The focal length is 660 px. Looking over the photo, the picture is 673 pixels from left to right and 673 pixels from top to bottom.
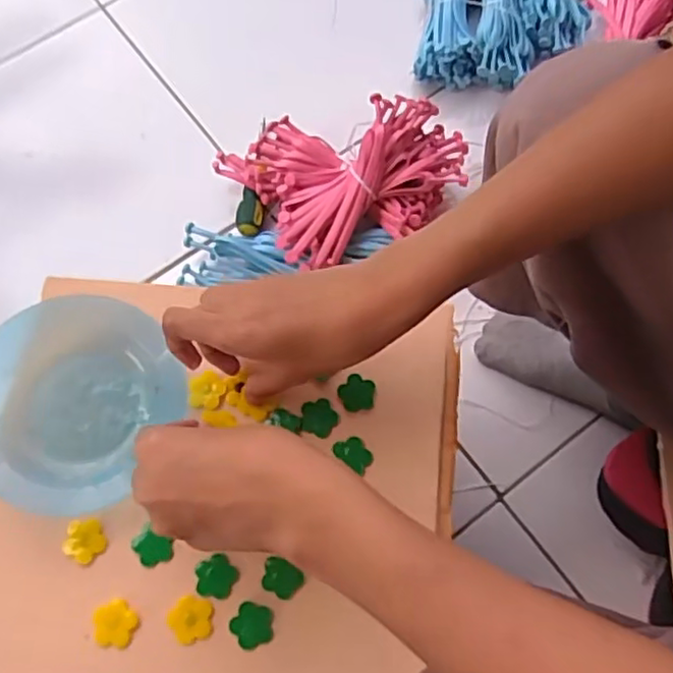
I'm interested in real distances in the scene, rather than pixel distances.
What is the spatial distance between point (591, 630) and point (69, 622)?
280 mm

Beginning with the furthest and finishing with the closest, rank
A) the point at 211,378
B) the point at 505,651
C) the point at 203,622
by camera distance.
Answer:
the point at 211,378 > the point at 203,622 > the point at 505,651

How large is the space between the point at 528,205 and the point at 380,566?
0.173 m

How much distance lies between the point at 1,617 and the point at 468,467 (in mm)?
405

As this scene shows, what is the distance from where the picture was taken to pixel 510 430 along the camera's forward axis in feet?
2.097

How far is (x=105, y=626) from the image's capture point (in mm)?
373

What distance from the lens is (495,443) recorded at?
0.636 meters

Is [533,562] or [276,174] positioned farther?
[276,174]

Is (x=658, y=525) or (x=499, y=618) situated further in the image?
(x=658, y=525)

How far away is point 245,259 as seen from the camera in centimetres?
68.9

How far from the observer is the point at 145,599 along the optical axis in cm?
37.9

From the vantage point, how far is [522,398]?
64.7cm

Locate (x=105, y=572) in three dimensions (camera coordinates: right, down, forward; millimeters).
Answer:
(-133, 135, 384)

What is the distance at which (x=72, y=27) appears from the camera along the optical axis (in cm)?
82.3

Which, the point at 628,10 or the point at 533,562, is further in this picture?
the point at 628,10

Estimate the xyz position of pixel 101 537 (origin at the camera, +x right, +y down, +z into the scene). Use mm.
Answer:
(-137, 117, 389)

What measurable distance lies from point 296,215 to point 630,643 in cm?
50.5

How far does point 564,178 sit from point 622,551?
0.425 m

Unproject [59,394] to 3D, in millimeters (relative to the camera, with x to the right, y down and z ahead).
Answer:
(-171, 35, 405)

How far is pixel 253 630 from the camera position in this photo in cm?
37.2

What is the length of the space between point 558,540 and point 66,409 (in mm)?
440

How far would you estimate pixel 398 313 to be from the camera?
0.331 metres

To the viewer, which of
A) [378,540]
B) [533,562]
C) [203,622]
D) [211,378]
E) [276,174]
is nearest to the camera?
[378,540]
